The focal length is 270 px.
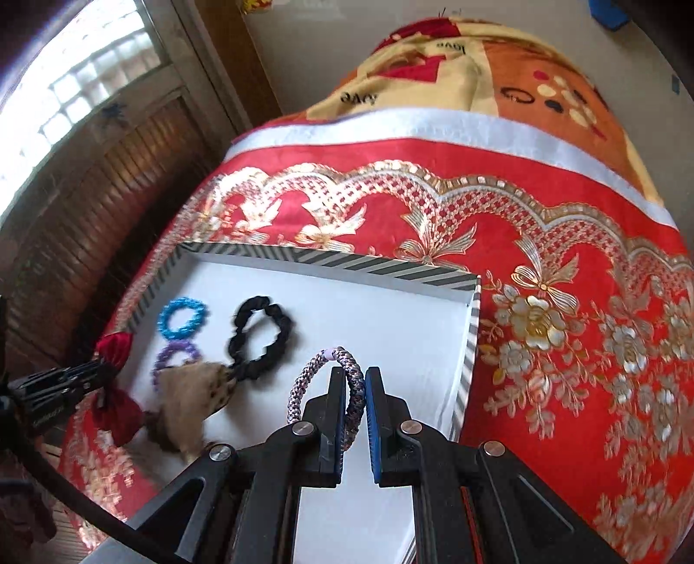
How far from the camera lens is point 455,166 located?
0.736 feet

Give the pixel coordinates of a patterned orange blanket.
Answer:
[499, 74]

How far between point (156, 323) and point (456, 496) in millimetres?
330

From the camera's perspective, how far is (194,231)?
349 millimetres

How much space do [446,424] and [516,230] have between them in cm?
18.0

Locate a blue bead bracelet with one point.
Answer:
(182, 319)

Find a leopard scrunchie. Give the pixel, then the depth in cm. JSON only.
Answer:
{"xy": [195, 384], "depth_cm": 14.2}

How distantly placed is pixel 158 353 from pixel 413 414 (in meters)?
0.265

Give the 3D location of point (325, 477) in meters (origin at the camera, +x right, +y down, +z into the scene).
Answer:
(-0.006, 0.046, 0.062)

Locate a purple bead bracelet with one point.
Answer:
[176, 354]

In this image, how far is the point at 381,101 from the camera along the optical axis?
27.1cm

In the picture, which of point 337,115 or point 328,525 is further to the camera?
point 337,115

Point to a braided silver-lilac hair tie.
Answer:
(323,382)

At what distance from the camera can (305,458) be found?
0.219 ft

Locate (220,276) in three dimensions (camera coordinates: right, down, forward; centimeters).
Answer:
(-14.3, -3.5, 27.2)

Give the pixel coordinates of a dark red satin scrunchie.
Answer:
[113, 347]

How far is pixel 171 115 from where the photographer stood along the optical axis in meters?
0.372

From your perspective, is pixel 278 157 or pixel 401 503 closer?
pixel 401 503

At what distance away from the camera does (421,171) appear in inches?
9.22

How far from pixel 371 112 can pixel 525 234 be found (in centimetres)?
23.3

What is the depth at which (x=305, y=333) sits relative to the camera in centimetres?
21.1

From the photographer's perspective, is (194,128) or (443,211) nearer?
(443,211)

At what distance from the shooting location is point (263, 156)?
325 mm
